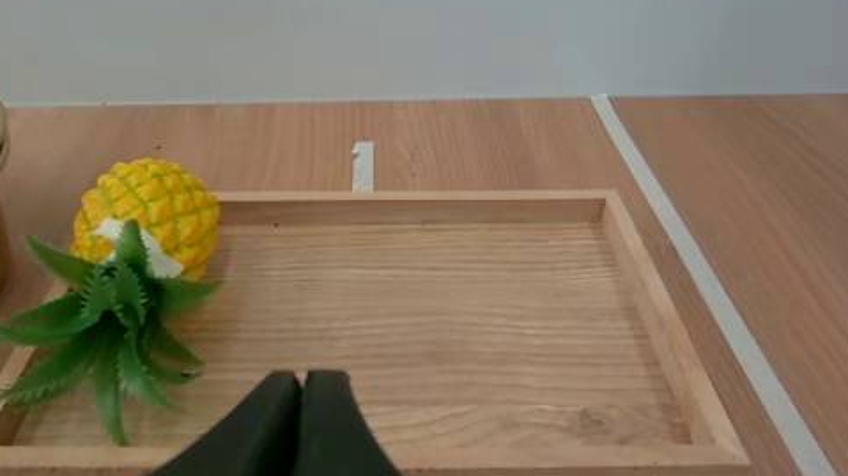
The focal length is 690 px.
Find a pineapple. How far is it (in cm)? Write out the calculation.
Pixel: (144, 229)
Endpoints: (79, 384), (158, 161)
Size in pixels = √((158 − 79)² + (384 − 161)²) = 237 px
True size ≈ 9.7 cm
Depth = focal length × true size / size in pixels = 690 × 9.7 / 237 = 28.2 cm
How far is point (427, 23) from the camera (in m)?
0.457
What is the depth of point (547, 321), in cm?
29.5
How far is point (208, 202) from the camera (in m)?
0.298
